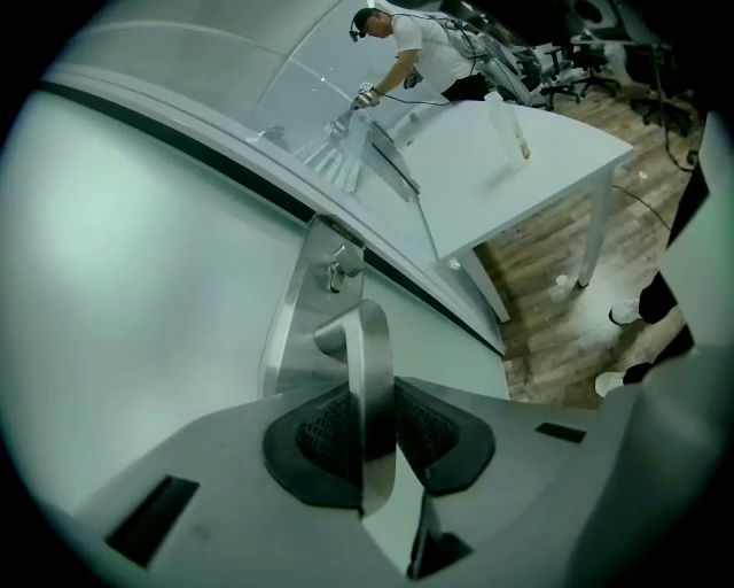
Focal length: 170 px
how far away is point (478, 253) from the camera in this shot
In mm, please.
About 1094mm from the camera.
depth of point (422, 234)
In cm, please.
45.4cm, roughly.
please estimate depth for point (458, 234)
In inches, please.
16.2in.
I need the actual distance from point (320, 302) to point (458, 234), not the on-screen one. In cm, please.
Looks like 41.7cm.
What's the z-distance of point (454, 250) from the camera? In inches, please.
Estimated at 15.9in.
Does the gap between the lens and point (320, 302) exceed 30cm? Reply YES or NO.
NO
